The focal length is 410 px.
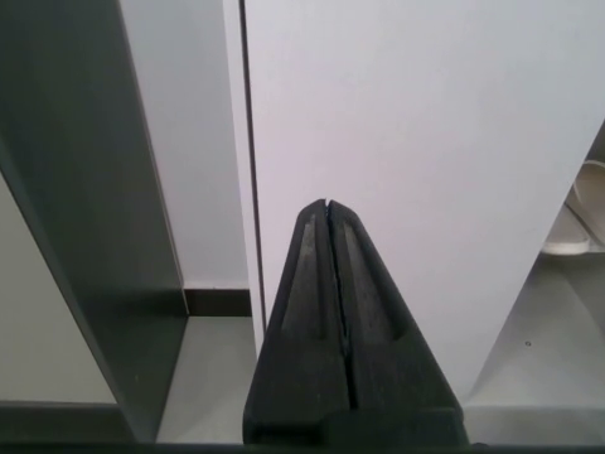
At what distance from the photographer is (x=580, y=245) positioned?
0.462 m

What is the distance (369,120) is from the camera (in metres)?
0.308

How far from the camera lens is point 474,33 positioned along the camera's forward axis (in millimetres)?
273

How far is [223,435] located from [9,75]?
1.979ft

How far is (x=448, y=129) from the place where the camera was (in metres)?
0.314

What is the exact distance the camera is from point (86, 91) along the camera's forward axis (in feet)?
1.463

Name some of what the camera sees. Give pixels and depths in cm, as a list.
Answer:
- shut door (421, 150): 32.4 cm

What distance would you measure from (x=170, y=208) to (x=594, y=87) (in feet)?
1.936

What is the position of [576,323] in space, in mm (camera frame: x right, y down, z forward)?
(435, 154, 681)

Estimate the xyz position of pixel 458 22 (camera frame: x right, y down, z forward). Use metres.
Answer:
(0.097, -0.128, 0.268)

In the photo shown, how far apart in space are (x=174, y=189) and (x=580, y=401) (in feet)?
2.199

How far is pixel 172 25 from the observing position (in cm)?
53.9

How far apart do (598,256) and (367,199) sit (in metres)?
0.531

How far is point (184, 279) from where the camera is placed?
814 millimetres

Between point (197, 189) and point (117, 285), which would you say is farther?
point (197, 189)

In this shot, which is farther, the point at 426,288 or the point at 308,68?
the point at 426,288

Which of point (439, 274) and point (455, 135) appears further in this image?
point (439, 274)

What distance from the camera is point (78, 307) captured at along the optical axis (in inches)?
17.30
